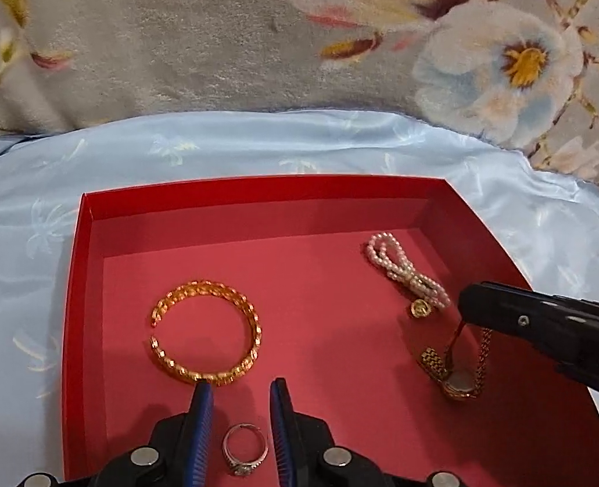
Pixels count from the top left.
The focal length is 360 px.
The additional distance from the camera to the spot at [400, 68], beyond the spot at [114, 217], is 131 millimeters.
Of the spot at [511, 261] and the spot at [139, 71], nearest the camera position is the spot at [511, 261].
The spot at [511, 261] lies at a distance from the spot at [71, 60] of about 362 millimeters.
